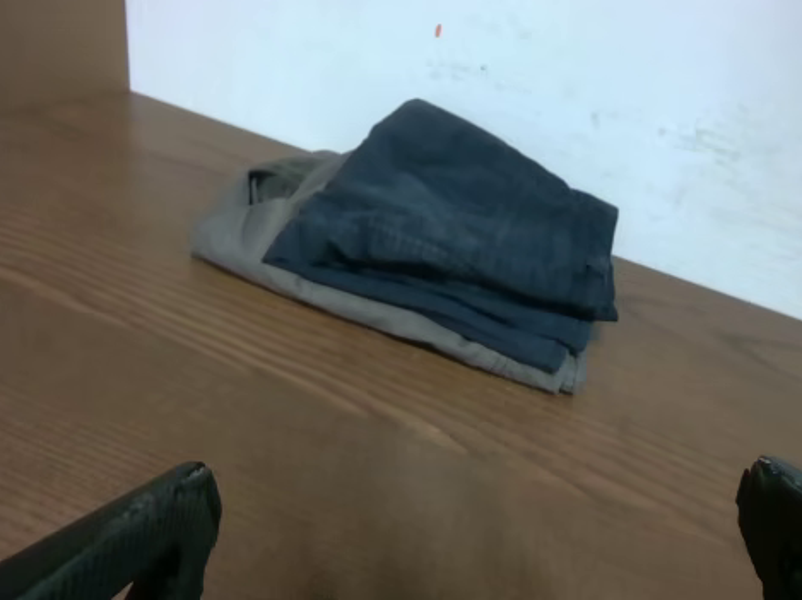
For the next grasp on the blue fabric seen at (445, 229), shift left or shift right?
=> left
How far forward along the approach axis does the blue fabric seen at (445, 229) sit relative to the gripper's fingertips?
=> 302mm
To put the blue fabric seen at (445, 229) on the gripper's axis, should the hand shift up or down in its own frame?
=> down
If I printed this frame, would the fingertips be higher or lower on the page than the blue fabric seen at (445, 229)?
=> lower
